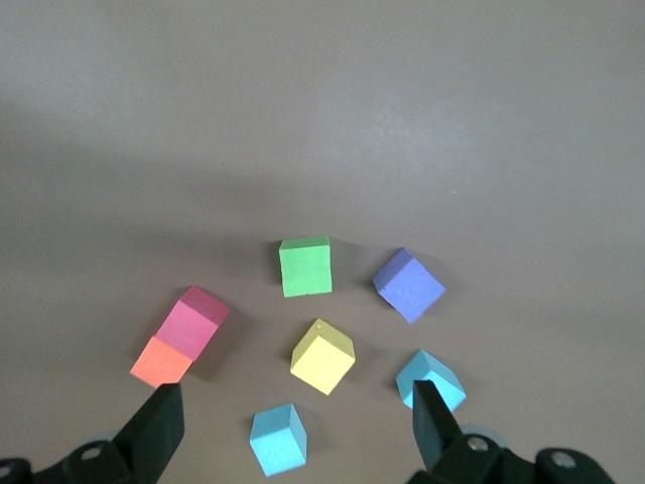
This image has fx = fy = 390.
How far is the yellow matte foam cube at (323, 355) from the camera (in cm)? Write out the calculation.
True size: about 7.8 cm
Edges: (306, 381), (340, 332)
Size in pixels = sqrt((340 - 306)^2 + (381 - 332)^2) = 60 px
Distance from the camera = focal length * true size / size in pixels = 390 * 7.8 / 60 = 50.7 cm
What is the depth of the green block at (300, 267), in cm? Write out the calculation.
True size: about 5.7 cm
Edges: (282, 269), (330, 264)
Size in pixels = sqrt((330 - 282)^2 + (269 - 264)^2) = 48 px
Distance from the camera = focal length * true size / size in pixels = 390 * 5.7 / 48 = 46.3 cm
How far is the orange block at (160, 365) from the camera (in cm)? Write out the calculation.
True size: about 6.0 cm
Edges: (141, 353), (181, 379)
Size in pixels = sqrt((181 - 141)^2 + (379 - 353)^2) = 48 px
Distance from the camera = focal length * true size / size in pixels = 390 * 6.0 / 48 = 48.8 cm
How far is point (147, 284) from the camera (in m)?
0.53
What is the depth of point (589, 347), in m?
0.55
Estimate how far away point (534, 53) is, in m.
0.47
